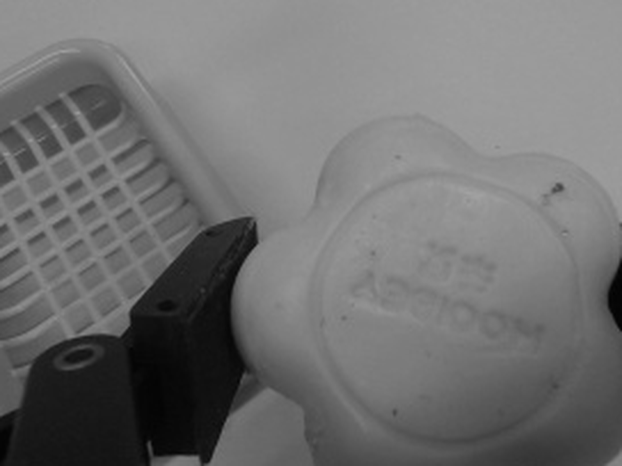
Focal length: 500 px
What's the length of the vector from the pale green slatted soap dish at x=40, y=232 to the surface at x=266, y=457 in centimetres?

About 10 cm.

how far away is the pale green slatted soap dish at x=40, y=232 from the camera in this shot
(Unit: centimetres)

About 17 cm.

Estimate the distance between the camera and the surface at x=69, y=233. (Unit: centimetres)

About 16 cm.

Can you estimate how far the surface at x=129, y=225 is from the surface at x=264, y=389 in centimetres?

About 7 cm.

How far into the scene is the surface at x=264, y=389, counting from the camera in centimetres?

About 16 cm.

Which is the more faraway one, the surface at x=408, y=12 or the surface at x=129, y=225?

The surface at x=408, y=12.

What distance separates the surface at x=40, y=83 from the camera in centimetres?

About 17 cm.

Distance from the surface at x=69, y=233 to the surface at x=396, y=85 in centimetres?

About 12 cm.

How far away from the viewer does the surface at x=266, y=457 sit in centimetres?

About 15 cm.

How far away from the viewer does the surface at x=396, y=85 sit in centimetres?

About 19 cm.

